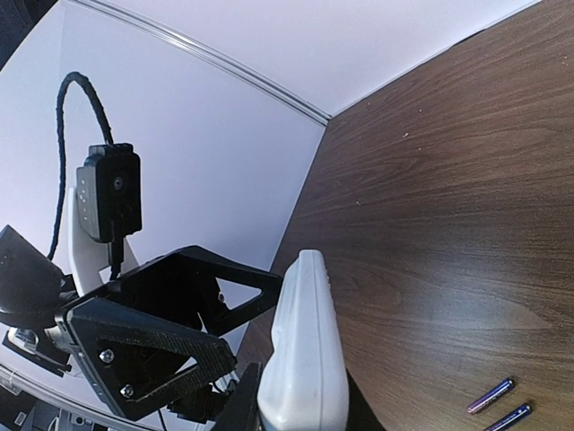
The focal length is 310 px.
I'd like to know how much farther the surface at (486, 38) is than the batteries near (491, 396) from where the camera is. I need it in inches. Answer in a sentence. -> Compared with the batteries near (491, 396), the surface at (486, 38) is farther from the lens by 7.0 inches.
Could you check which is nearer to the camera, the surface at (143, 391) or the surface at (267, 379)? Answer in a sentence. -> In the depth comparison of the surface at (143, 391) and the surface at (267, 379), the closer one is the surface at (267, 379).
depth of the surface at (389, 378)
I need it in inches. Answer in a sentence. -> The depth at the surface at (389, 378) is 11.3 inches.
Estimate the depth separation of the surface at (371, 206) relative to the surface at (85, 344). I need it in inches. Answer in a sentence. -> From the camera, the surface at (371, 206) is more distant than the surface at (85, 344) by 14.2 inches.
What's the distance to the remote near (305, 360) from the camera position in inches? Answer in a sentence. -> The camera is separated from the remote near (305, 360) by 2.6 inches.
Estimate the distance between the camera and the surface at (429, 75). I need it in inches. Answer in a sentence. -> The range from the camera to the surface at (429, 75) is 18.4 inches.
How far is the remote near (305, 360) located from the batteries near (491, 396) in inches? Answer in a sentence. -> The distance from the remote near (305, 360) to the batteries near (491, 396) is 8.6 inches.
